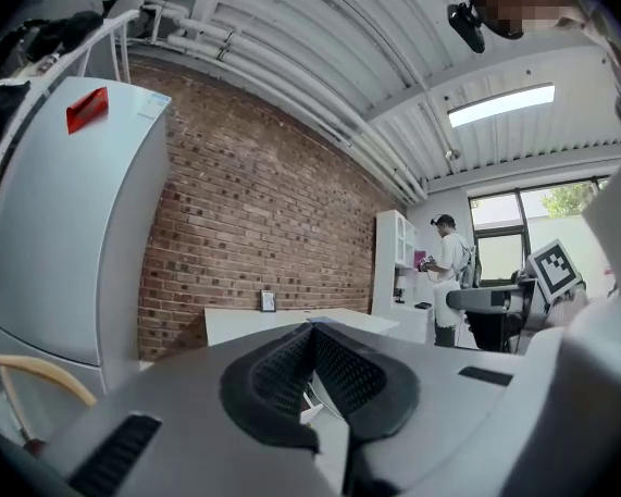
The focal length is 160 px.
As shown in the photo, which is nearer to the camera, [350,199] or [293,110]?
[293,110]

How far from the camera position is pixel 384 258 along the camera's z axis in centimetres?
182.2

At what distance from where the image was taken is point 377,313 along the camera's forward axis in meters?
1.780

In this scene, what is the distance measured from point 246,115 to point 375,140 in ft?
4.192

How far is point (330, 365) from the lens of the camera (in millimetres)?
88

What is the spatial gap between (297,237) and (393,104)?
1.642 m

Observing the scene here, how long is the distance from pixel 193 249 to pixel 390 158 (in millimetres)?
2156

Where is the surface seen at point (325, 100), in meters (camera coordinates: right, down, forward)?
(0.148, -1.412, 1.251)

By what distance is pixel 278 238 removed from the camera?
122.2cm

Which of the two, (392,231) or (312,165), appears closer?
(312,165)

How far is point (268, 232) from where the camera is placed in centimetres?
117.0

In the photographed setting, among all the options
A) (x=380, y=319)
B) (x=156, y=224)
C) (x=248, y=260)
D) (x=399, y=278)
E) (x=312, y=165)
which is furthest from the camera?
(x=399, y=278)

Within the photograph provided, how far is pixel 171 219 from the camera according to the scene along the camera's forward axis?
78.5 centimetres

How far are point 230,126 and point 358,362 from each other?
147.0 cm

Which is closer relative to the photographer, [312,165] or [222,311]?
[222,311]

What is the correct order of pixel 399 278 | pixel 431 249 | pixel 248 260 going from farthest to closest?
pixel 431 249
pixel 399 278
pixel 248 260

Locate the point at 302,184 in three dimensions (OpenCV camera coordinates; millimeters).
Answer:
(-66, -560, 1376)

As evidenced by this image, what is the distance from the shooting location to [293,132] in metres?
1.331

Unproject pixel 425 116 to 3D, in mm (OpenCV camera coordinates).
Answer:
(1323, -1506, 1354)

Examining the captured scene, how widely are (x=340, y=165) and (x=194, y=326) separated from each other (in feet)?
6.434

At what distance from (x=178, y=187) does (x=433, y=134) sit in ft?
8.865

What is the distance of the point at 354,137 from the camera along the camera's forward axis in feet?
4.930

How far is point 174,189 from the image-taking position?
791mm
